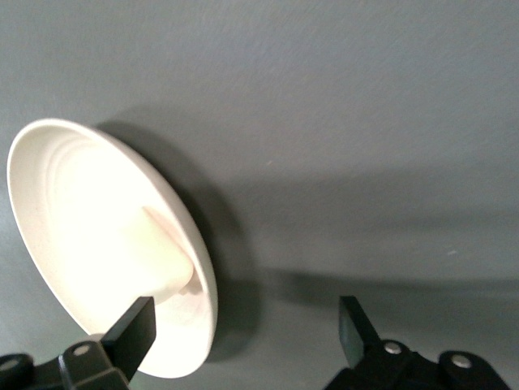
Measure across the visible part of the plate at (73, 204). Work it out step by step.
Real span: about 19.0 cm
Opposite edges: (29, 124), (201, 365)
Apparent span = sqrt((201 - 29)^2 + (365 - 124)^2) = 296 px
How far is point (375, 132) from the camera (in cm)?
12.9
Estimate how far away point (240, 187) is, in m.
0.171
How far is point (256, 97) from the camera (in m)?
0.147
